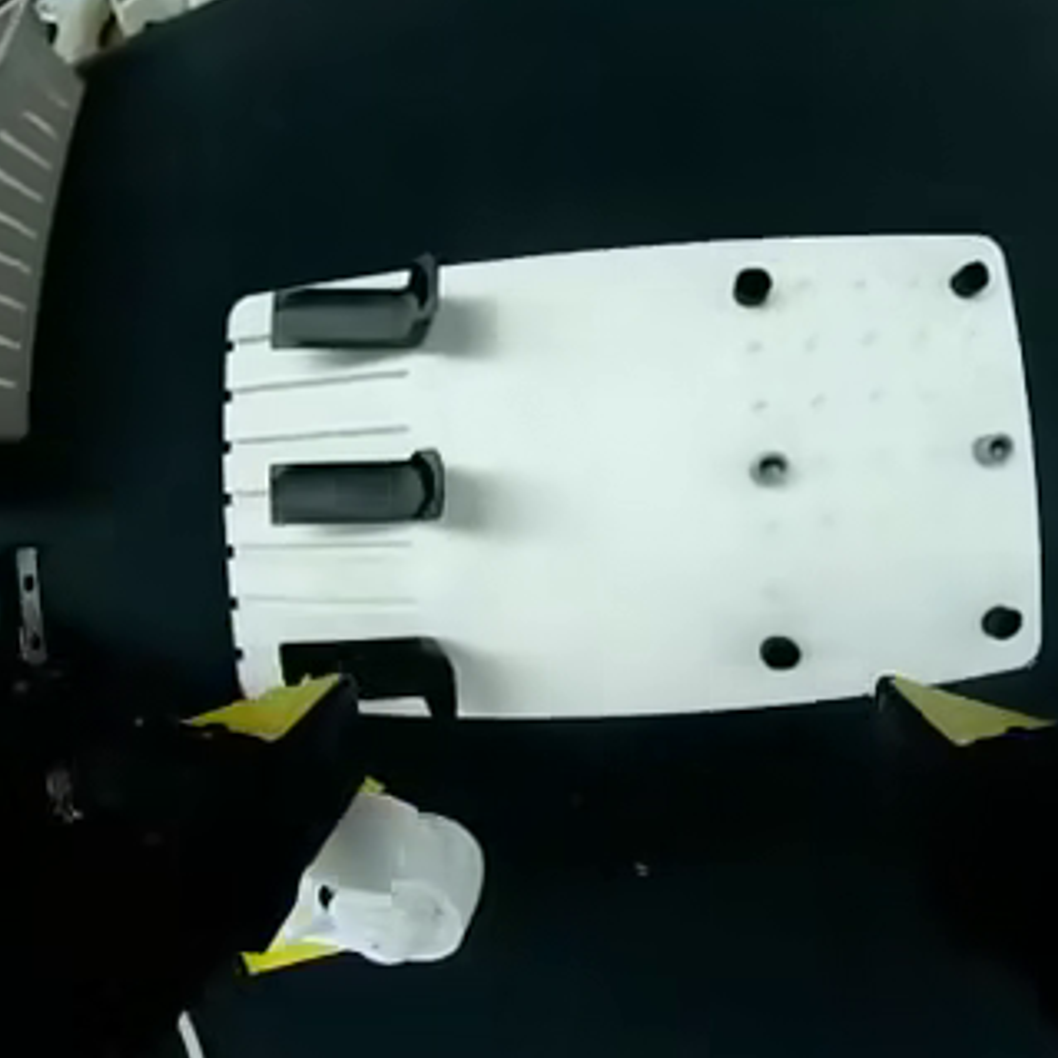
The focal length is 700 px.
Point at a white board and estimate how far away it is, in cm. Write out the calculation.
Position in the image: (615, 562)
Opposite edges: (610, 254), (646, 710)
Size in pixels = √((646 - 610)² + (710 - 254)²) = 457 px
Actual size ≈ 15.6 cm
Depth = focal length × actual size / size in pixels = 700 × 15.6 / 457 = 23.9 cm
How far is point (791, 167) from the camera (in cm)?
24.3
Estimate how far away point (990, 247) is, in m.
0.227
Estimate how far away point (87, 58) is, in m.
0.289
